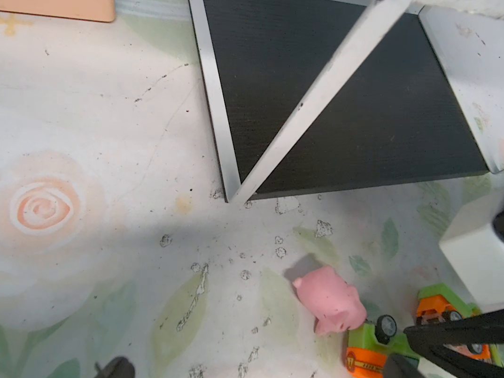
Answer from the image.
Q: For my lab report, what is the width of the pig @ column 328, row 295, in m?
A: About 0.034 meters.
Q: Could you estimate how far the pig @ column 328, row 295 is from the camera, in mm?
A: The pig @ column 328, row 295 sits about 209 millimeters away.
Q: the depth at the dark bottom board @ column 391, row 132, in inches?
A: Approximately 11.5 inches.
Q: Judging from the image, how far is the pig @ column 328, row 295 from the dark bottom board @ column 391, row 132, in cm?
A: Roughly 15.9 centimeters in a straight line.
